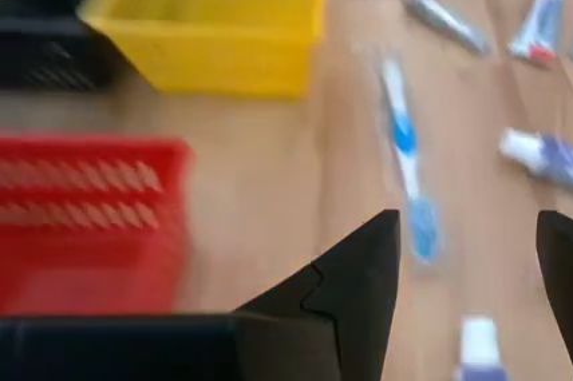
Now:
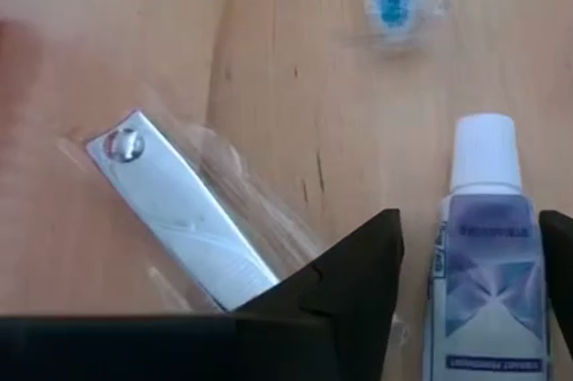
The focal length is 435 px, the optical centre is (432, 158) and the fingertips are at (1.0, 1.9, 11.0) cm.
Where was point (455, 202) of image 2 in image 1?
[464, 372]
